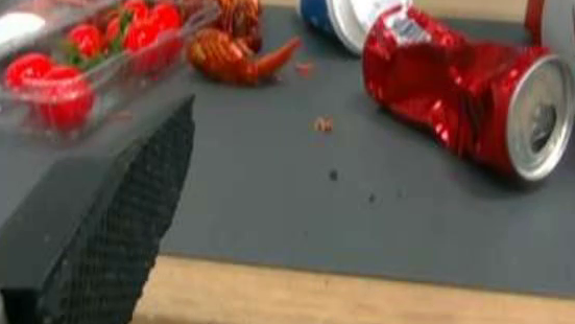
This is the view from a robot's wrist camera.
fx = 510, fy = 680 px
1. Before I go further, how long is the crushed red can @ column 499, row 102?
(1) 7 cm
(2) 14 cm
2
